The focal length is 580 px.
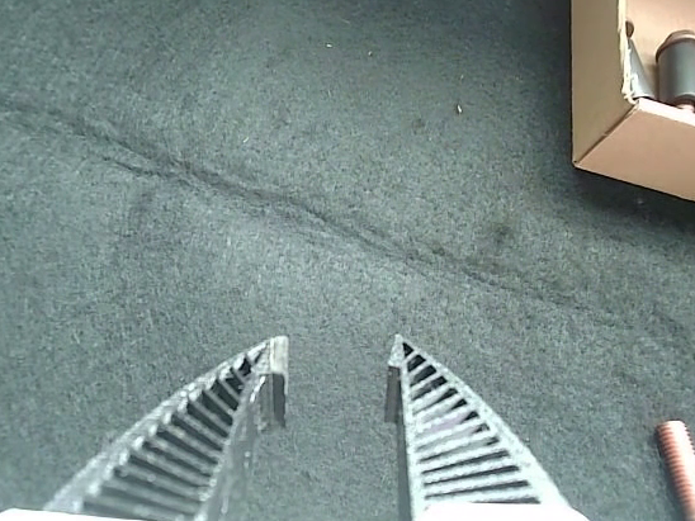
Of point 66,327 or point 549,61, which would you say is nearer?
point 66,327

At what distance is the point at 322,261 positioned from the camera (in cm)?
18.9

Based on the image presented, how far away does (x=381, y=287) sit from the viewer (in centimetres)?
19.1

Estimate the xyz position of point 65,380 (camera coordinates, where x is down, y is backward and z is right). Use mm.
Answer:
(33, -156, -78)

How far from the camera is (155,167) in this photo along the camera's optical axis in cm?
18.9

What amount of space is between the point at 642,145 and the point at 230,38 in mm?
157

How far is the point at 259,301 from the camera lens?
0.179m

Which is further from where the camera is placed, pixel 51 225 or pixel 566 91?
pixel 566 91

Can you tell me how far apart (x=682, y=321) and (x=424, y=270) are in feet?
0.335

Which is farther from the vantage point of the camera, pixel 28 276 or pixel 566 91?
pixel 566 91

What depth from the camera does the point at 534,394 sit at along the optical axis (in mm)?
190

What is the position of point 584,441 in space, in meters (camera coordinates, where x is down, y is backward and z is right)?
(0.058, -0.187, 0.076)

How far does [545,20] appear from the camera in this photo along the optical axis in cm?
27.0

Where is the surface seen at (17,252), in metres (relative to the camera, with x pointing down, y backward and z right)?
(-0.002, -0.167, -0.097)

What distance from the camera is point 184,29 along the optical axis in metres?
0.213

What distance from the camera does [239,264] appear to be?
182 mm

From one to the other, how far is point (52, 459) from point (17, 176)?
0.285ft

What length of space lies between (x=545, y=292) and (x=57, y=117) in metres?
0.177

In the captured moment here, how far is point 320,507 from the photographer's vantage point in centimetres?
15.8

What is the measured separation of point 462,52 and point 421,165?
2.47 inches
